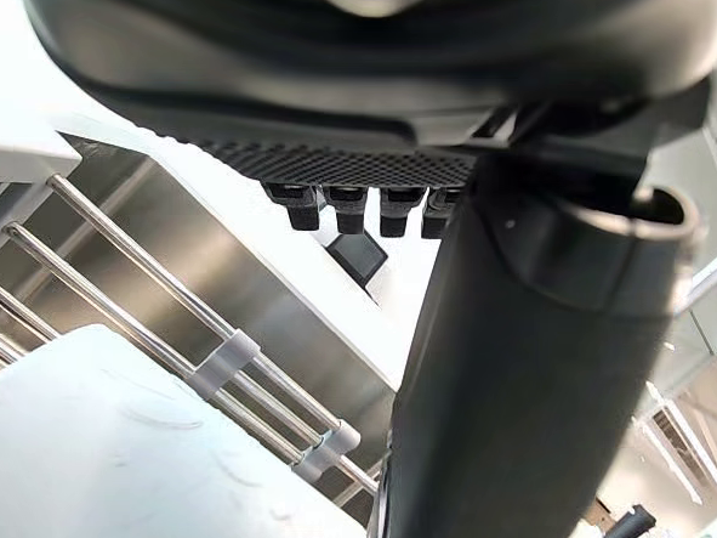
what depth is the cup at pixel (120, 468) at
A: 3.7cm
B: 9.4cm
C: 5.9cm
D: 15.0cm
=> B
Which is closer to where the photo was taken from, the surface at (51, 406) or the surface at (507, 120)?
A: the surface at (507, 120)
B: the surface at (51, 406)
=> A
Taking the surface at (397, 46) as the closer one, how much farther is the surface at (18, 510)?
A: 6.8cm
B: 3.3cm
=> B
